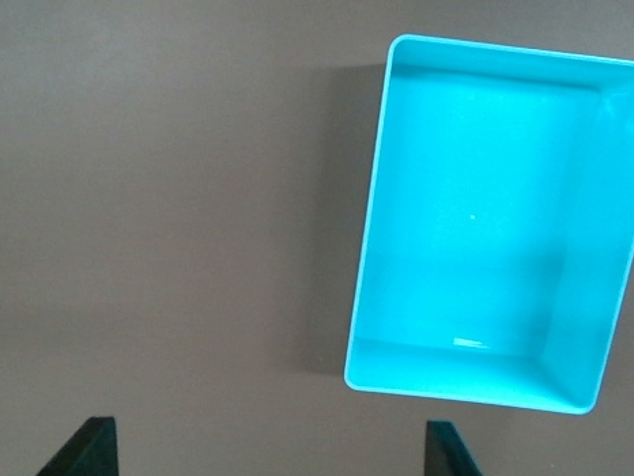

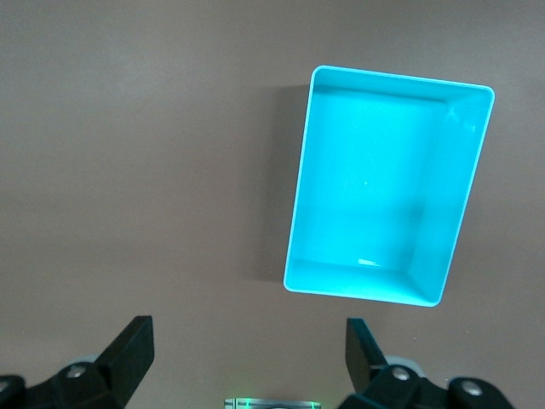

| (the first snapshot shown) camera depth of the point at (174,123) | 21.4 inches. |
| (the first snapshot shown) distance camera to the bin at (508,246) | 22.3 inches. |
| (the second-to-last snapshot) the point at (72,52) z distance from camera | 20.8 inches. |
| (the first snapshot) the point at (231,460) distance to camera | 24.6 inches. |
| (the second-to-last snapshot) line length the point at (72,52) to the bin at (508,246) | 19.5 inches. |
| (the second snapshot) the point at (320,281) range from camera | 20.4 inches. |
